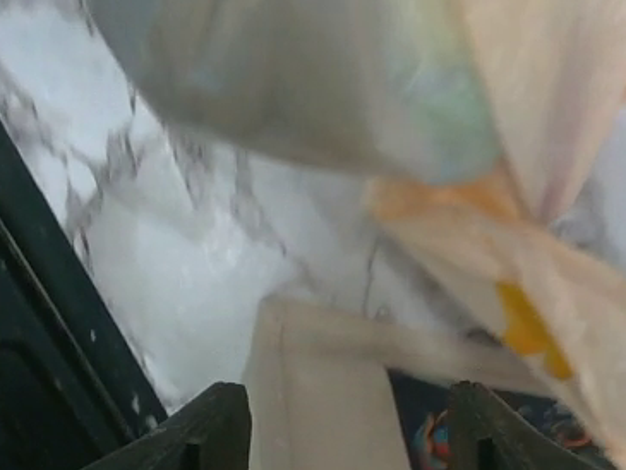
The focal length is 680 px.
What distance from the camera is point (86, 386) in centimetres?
32.1

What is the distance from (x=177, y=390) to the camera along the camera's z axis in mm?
320

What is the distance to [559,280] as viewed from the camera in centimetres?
17.7

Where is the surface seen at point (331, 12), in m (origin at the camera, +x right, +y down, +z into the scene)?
(0.004, -0.044, 0.140)

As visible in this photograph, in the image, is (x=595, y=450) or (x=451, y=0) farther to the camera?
(x=595, y=450)

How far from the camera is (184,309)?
30.3cm

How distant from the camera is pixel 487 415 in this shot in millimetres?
112

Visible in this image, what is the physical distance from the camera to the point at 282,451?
24.2 cm

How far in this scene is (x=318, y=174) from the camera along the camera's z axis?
0.920ft

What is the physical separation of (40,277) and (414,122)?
0.199 metres

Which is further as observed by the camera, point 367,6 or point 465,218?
point 465,218

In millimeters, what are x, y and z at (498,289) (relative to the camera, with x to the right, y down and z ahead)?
(55, 16, 196)

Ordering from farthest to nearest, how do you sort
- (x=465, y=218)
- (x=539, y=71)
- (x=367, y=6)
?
(x=465, y=218) > (x=539, y=71) > (x=367, y=6)

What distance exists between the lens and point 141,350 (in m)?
0.310

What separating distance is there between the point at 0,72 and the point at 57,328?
11.0 centimetres

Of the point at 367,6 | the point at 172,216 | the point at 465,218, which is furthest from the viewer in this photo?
the point at 172,216

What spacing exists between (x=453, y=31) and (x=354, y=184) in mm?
133

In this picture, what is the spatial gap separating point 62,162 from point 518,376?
208 mm

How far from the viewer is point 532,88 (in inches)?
6.60

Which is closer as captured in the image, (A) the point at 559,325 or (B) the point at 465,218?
(A) the point at 559,325

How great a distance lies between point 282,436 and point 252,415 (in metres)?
0.018

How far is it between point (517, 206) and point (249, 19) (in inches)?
4.03

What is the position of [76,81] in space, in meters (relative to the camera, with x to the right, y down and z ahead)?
(-0.087, -0.056, 0.264)
